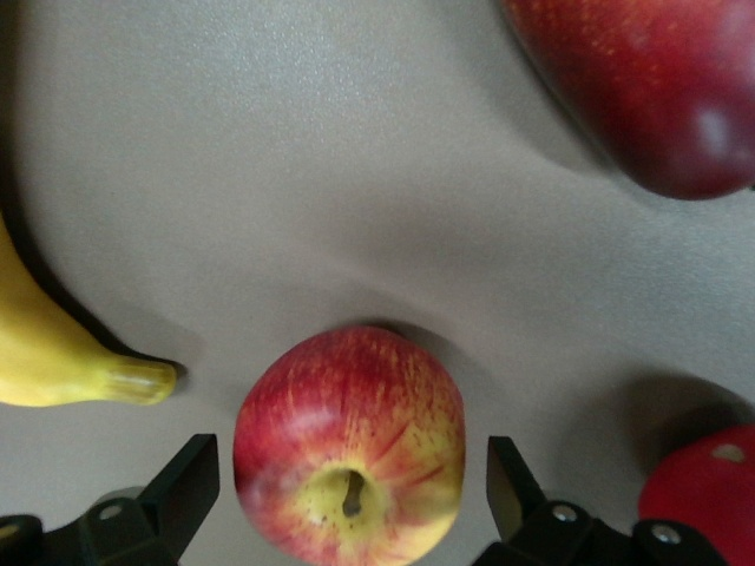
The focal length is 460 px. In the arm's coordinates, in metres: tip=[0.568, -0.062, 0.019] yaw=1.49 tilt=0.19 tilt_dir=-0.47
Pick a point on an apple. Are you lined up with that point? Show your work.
Apple: at (349, 461)
Going straight down, the gripper lands at: (352, 460)
Offset right in the image ≈ 0.006 m
Offset up in the image ≈ 0.028 m
Image right, in the arm's axes = (cos(yaw), sin(yaw)) = (cos(1.49), sin(1.49)) = (0.081, 0.997)
Image up, in the arm's axes = (-sin(yaw), cos(yaw)) = (-0.997, 0.081)
Move = offset right · image right + offset up · image up = 0.006 · (0.081, 0.997) + 0.028 · (-0.997, 0.081) = (-0.027, 0.008) m
New position = tip + move = (0.568, -0.062) + (-0.027, 0.008) = (0.541, -0.054) m
Length of the move = √((-0.027)² + 0.008²) = 0.028 m
Lined up (within 0.02 m)? 0.028 ≥ 0.02, so no
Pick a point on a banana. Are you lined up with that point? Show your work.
Banana: at (53, 354)
Going straight down, the gripper lands at: (352, 460)
Offset right in the image ≈ -0.108 m
Offset up in the image ≈ 0.038 m
Image right, in the arm's axes = (cos(yaw), sin(yaw)) = (cos(1.49), sin(1.49)) = (0.081, 0.997)
Image up, in the arm's axes = (-sin(yaw), cos(yaw)) = (-0.997, 0.081)
Move = offset right · image right + offset up · image up = -0.108 · (0.081, 0.997) + 0.038 · (-0.997, 0.081) = (-0.047, -0.105) m
New position = tip + move = (0.568, -0.062) + (-0.047, -0.105) = (0.521, -0.167) m
Length of the move = √((-0.047)² + (-0.105)²) = 0.115 m
Lined up (within 0.02 m)? 0.115 ≥ 0.02, so no
